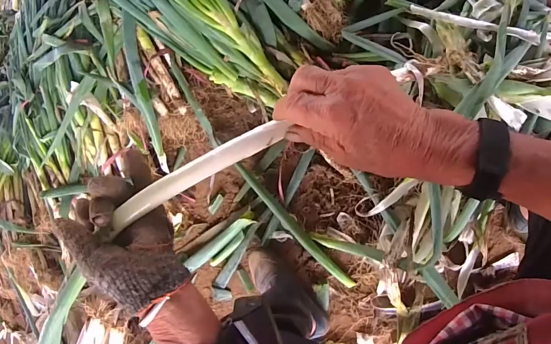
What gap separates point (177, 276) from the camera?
0.255 m

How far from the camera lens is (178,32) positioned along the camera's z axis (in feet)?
2.500

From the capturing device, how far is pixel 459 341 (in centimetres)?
32.3

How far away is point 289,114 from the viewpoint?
0.261m

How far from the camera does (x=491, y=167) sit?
21.2cm

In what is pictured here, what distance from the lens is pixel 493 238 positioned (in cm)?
59.3

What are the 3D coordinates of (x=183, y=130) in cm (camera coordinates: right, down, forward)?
(-22.8, -9.9, 84.1)

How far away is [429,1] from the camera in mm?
671

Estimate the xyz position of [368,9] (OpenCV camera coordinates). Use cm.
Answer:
(21.3, -38.2, 74.2)

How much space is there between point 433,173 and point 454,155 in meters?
0.020

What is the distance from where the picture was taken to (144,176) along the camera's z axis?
289mm

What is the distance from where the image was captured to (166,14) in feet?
2.438

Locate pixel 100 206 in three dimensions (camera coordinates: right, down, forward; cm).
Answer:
(-14.9, 3.0, 27.1)

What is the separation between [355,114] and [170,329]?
0.216 meters

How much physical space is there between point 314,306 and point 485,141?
0.552 m
